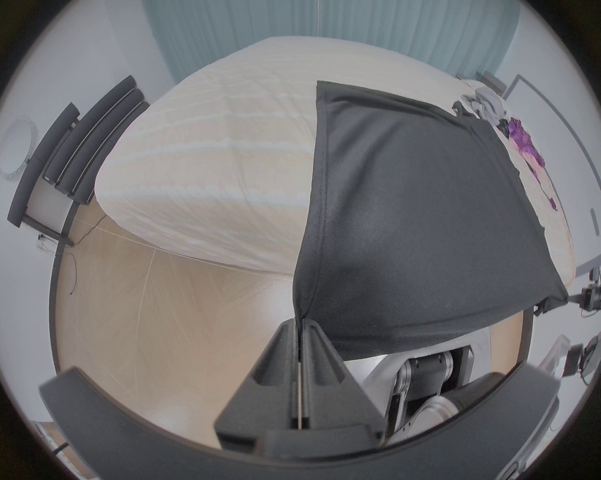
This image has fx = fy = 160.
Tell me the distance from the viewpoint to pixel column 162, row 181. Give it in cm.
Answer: 18.6 cm
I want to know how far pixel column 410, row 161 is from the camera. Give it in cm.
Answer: 16.9 cm
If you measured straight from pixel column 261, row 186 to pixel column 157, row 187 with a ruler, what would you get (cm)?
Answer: 16.9 cm
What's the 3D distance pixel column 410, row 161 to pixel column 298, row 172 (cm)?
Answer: 14.3 cm
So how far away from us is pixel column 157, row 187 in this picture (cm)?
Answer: 18.7 cm
